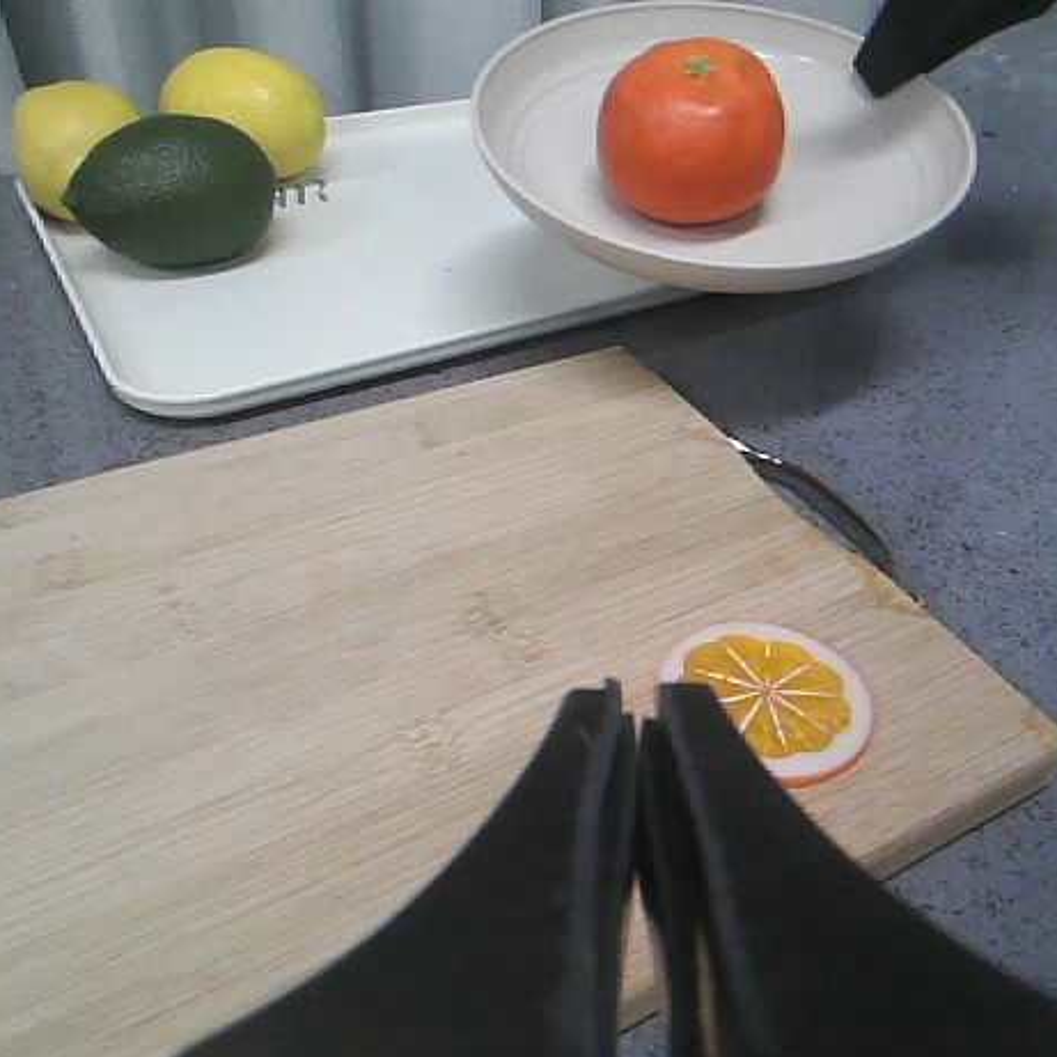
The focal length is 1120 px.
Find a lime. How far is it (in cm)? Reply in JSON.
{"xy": [173, 193], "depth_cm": 48.0}
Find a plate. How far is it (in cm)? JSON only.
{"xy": [877, 170], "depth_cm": 47.2}
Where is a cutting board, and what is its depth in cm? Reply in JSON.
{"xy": [230, 686], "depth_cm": 30.4}
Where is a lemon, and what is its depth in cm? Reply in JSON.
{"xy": [251, 90], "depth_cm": 55.8}
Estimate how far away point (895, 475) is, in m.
0.43
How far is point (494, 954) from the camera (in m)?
0.07
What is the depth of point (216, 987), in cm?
23.9
